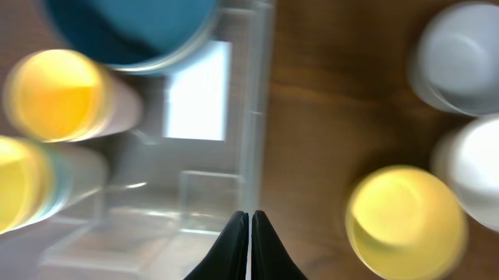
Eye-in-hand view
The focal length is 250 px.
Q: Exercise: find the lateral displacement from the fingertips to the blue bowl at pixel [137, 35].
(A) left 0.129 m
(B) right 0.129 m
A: A
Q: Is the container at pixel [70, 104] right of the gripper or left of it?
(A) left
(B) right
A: A
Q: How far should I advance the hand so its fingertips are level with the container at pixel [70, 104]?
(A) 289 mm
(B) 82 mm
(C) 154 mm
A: C
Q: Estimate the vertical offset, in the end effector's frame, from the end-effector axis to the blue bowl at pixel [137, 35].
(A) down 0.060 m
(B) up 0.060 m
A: B
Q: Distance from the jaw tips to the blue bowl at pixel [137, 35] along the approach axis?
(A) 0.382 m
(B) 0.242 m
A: B
